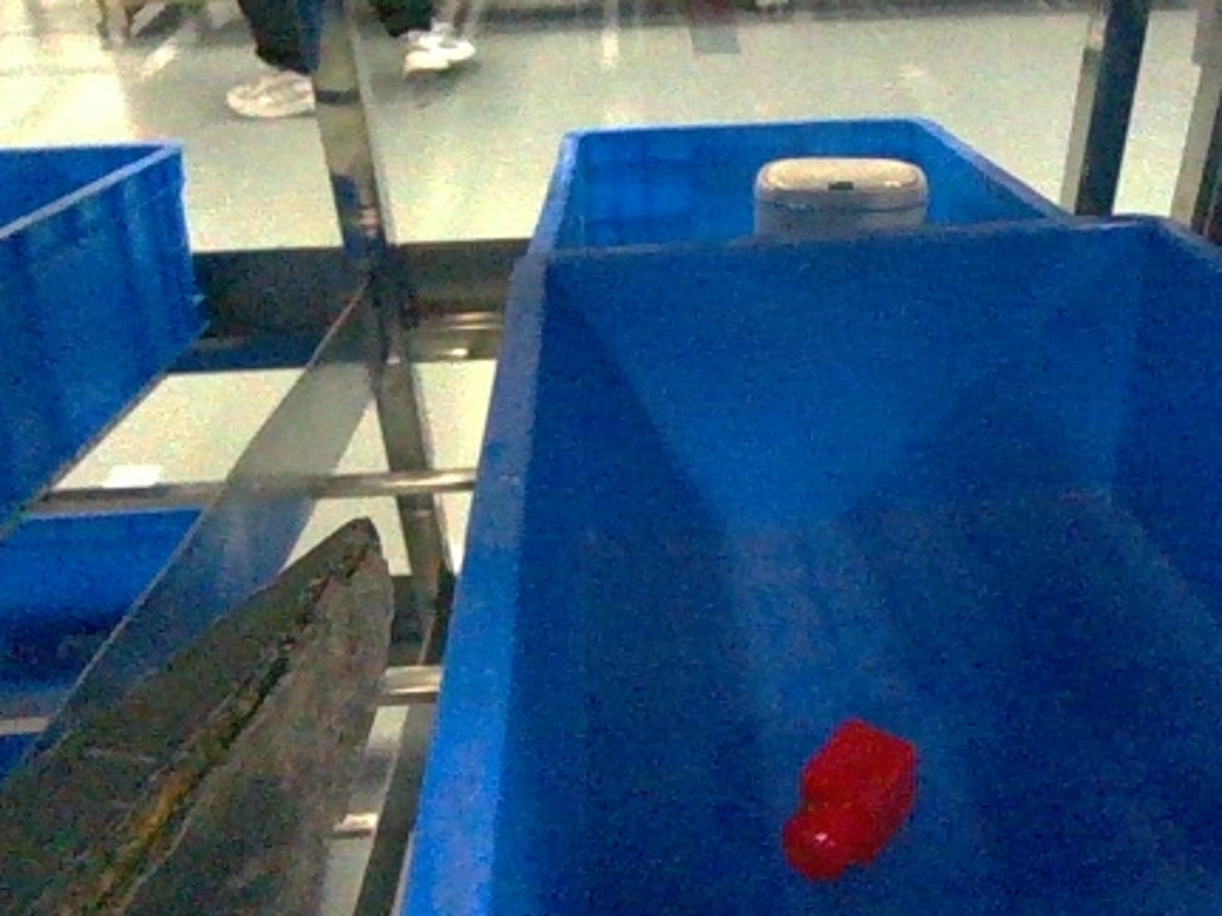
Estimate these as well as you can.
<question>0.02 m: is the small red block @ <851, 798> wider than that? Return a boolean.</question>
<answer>true</answer>
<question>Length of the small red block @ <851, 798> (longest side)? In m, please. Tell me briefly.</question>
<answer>About 0.060 m.</answer>
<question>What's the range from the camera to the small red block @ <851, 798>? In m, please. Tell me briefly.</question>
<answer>Looks like 0.422 m.</answer>
